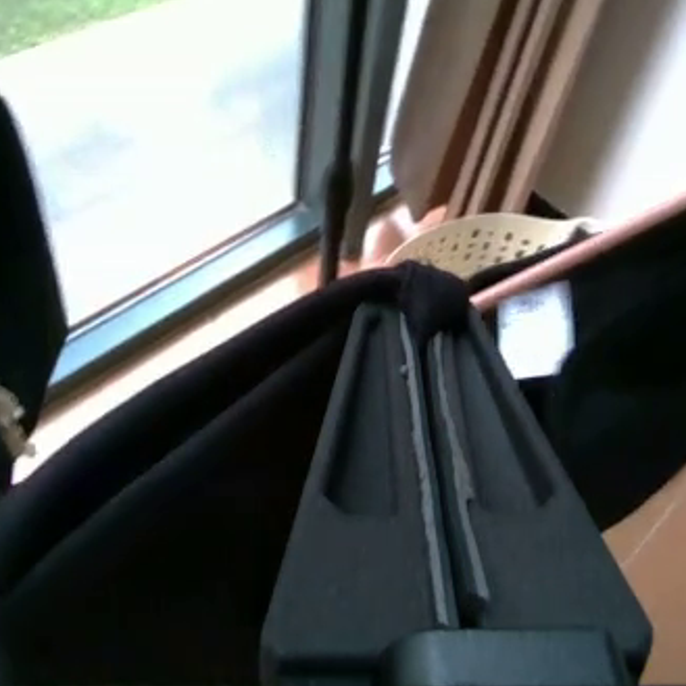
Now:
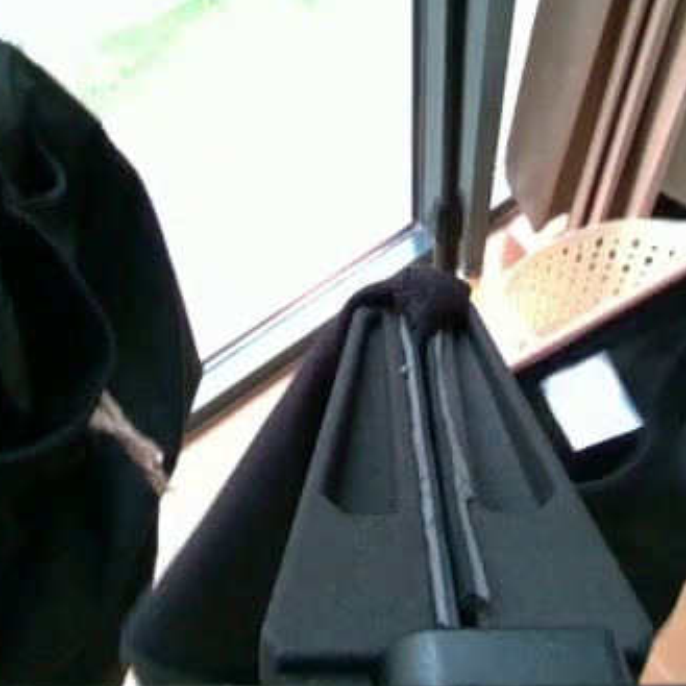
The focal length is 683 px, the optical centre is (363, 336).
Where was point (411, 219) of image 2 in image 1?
[293, 200]
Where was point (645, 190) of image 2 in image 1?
[518, 190]
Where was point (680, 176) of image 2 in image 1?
[550, 180]
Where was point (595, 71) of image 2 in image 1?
[480, 69]
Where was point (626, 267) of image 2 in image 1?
[498, 259]
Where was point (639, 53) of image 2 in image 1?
[521, 56]
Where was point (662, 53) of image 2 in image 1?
[541, 58]
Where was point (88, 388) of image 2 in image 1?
out of view
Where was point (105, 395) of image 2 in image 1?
out of view
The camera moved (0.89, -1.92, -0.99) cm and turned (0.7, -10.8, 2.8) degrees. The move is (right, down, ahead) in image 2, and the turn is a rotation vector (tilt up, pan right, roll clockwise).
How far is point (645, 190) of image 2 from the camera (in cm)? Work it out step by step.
Same point in image 1: (518, 190)
Lens distortion: small
With the camera's turn undone = (518, 190) rotated by (-0.7, 10.8, -2.8) degrees = (653, 179)
Parallax in y = 179 − 190 = -11 px
Pixels from centre = 179 − 336 = -157 px
Depth = (focal length × move down − pixels from centre × move ahead) ÷ parallax = (683 × (-1.92) − (-157) × (-0.99)) ÷ (-11) = (-1311.36 − 155.43) ÷ (-11) = -1466.79 ÷ (-11) = 133.3 cm
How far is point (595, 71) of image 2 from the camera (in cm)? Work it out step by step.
Same point in image 1: (480, 69)
Lens distortion: small
With the camera's turn undone = (480, 69) rotated by (-0.7, 10.8, -2.8) degrees = (604, 57)
Parallax in y = 57 − 71 = -14 px
Pixels from centre = 57 − 336 = -279 px
Depth = (focal length × move down − pixels from centre × move ahead) ÷ parallax = (683 × (-1.92) − (-279) × (-0.99)) ÷ (-14) = (-1311.36 − 276.21) ÷ (-14) = -1587.57 ÷ (-14) = 113.4 cm
